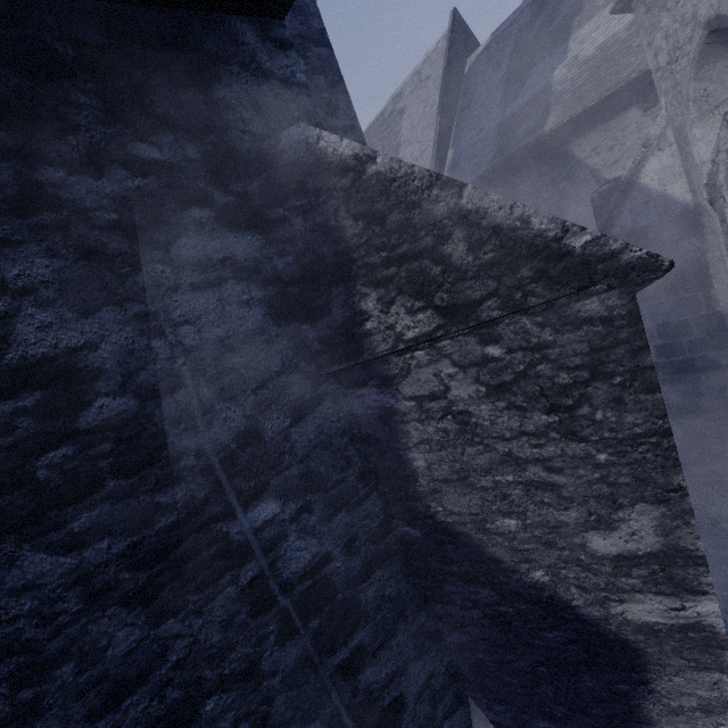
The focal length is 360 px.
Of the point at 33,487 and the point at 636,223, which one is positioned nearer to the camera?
the point at 33,487

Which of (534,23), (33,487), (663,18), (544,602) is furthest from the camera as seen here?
(534,23)

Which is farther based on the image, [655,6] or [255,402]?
[655,6]

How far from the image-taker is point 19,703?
1426mm

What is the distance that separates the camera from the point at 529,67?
32.5ft

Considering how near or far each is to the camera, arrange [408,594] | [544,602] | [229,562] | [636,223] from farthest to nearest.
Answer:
[636,223]
[408,594]
[544,602]
[229,562]

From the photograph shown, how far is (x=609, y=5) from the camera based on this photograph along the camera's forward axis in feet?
26.8

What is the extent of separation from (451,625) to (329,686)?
2.91ft

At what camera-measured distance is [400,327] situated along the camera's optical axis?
6.37 ft

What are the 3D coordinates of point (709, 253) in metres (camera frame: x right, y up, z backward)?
(4.87, 1.57, -5.14)

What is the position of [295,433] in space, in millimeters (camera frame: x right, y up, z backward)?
(-395, -402, -2092)

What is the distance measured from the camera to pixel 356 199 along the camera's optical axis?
1825 millimetres

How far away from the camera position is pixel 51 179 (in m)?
1.60

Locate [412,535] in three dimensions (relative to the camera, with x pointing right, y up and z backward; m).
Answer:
(0.32, -1.12, -2.39)

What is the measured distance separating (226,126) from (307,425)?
1.74 m

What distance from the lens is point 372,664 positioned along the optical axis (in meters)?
2.24

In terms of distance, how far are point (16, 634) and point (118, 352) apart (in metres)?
1.17

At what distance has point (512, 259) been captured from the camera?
167 centimetres

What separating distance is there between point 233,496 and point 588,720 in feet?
8.74

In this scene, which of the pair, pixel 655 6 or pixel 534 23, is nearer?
pixel 655 6

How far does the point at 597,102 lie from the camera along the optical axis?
25.8 ft

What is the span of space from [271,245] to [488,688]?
10.8 ft

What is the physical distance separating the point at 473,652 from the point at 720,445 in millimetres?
6091
